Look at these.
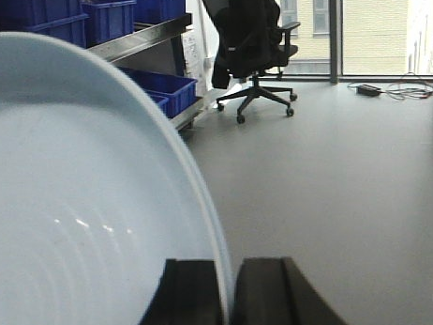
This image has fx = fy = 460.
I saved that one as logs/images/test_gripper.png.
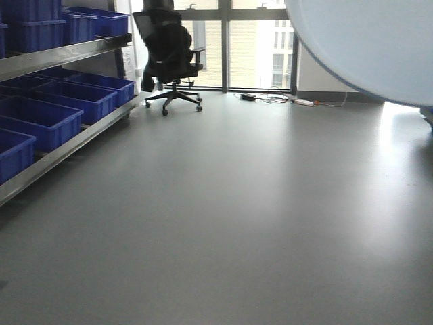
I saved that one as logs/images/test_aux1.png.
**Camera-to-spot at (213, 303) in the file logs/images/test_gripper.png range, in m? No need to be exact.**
around 0.1 meters

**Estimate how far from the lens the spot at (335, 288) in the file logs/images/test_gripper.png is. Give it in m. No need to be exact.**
around 1.6 meters

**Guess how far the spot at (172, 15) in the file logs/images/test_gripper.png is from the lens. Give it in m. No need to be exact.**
around 2.6 meters

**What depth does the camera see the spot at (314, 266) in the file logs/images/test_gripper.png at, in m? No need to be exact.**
around 1.7 meters

